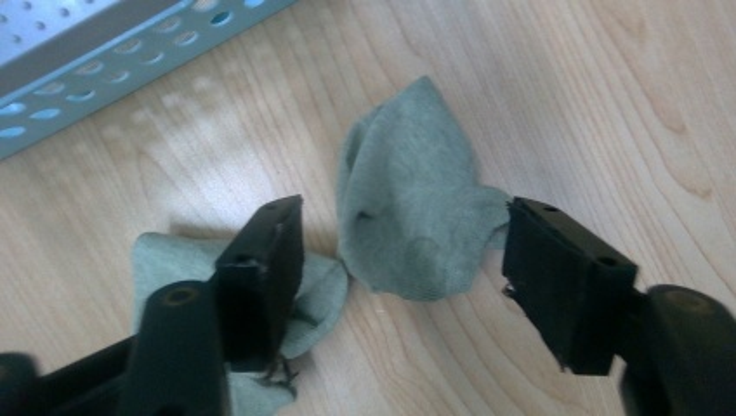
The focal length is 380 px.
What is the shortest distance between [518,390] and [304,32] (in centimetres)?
19.7

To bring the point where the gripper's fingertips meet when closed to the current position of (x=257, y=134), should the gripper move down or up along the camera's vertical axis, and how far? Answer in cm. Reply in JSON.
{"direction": "up", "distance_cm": 3.9}

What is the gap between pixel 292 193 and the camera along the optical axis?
16.9 cm

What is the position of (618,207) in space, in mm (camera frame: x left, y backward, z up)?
(-120, -178, 0)

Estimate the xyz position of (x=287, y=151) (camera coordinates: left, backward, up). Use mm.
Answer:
(35, -167, 25)

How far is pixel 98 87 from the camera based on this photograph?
136 mm

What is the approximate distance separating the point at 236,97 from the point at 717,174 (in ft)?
0.745

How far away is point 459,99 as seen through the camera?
16.9 centimetres

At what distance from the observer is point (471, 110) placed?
0.170 m

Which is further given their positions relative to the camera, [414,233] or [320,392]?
[320,392]

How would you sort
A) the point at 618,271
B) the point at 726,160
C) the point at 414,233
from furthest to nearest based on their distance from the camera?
1. the point at 726,160
2. the point at 414,233
3. the point at 618,271

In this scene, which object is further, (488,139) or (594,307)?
(488,139)

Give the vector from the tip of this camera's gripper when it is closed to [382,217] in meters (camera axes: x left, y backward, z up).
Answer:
(0.002, -0.046, 0.002)

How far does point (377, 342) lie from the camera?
179 mm

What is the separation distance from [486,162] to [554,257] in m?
0.098

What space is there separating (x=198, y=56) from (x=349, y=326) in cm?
13.8

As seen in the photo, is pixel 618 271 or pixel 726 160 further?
pixel 726 160

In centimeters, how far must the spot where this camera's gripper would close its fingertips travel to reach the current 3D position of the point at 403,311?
7.9

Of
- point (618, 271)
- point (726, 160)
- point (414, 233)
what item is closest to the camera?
point (618, 271)

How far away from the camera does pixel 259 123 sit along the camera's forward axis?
0.165 m

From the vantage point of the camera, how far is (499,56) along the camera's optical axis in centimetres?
16.8

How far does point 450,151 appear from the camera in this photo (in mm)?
152

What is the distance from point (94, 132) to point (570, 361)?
192mm

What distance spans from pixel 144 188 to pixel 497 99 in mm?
162

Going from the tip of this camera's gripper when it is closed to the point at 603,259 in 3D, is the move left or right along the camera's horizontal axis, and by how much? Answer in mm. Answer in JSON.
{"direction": "right", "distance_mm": 36}

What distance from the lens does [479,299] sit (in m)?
0.179

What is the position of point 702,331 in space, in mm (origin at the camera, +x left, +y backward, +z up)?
(-52, -58, -19)
